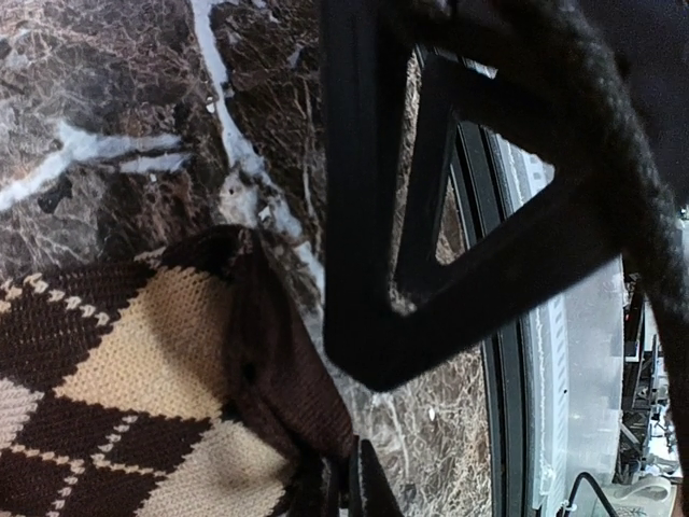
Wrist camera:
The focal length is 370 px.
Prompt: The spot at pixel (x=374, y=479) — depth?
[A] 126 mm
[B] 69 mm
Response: B

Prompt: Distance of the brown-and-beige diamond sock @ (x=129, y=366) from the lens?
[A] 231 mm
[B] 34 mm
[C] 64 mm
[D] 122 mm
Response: C

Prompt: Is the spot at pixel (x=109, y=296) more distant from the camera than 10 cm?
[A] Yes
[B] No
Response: B

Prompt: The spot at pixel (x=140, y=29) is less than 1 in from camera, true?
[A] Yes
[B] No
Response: B

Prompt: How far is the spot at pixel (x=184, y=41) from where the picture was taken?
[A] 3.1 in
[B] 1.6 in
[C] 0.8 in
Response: A

